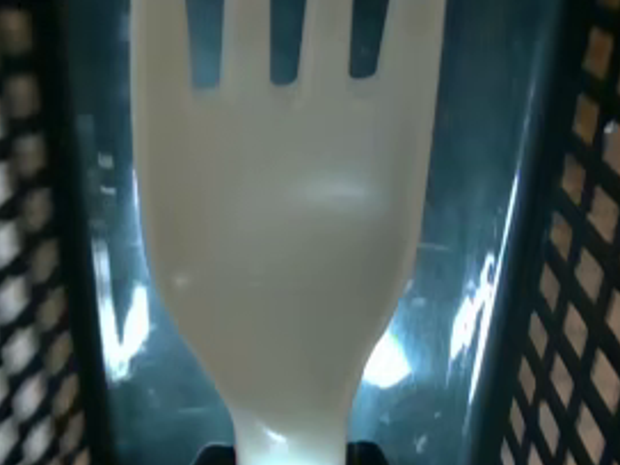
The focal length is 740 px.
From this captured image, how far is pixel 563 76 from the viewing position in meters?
0.146

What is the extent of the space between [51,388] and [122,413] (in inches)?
1.64

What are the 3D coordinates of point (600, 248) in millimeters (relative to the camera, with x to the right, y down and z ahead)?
(51, 3, 133)

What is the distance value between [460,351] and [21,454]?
0.105 m

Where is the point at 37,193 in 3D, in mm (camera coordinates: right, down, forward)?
(-56, -8, 149)

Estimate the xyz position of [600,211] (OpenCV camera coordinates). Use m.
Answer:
(0.051, -0.004, 0.133)

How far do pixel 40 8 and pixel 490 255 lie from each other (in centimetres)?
11.1

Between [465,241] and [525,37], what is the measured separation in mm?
47

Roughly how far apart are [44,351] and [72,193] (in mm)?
36

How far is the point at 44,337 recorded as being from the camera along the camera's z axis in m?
0.157

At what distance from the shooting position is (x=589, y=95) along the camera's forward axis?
136mm

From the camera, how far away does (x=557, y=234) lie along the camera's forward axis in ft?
0.496

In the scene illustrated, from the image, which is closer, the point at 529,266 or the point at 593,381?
the point at 593,381

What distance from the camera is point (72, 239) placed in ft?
0.554

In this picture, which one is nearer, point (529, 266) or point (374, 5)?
point (374, 5)

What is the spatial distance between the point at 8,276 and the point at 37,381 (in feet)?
0.096

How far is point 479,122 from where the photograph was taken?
15.9cm

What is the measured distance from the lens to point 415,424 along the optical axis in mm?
199

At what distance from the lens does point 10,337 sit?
0.142 m

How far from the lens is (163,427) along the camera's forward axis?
204mm
